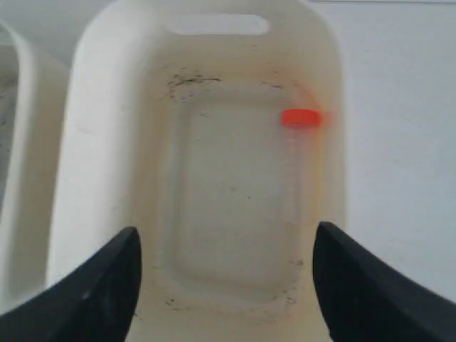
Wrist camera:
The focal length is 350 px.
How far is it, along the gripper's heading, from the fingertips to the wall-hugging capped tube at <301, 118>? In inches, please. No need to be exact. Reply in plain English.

About 8 in.

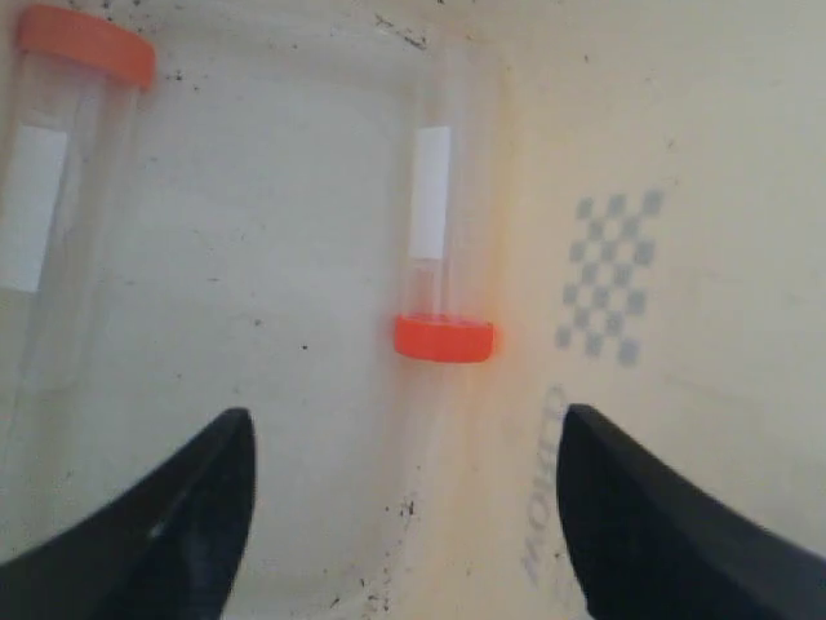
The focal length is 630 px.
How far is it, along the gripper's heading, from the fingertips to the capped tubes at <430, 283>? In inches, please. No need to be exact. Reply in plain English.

About 4 in.

